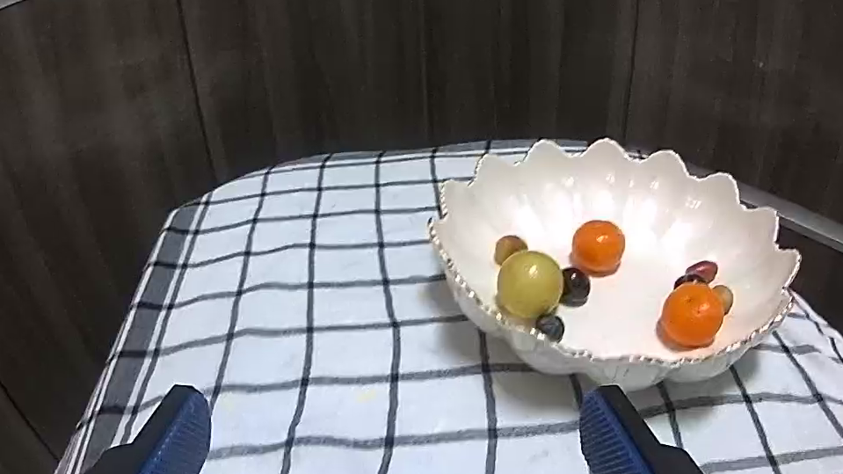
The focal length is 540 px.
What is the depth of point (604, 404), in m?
0.10
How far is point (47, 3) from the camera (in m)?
0.45
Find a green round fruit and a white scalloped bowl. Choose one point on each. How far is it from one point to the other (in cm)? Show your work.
Green round fruit: at (530, 277), depth: about 36.1 cm
White scalloped bowl: at (676, 217), depth: about 44.0 cm
Difference in the image plane: about 16.8 cm
Depth difference = 44.0 - 36.1 = 7.9 cm
Straight-line distance = sqrt(difference in the image plane^2 + depth difference^2) = sqrt(16.8^2 + 7.9^2) = 18.6 cm
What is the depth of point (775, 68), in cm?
52.2
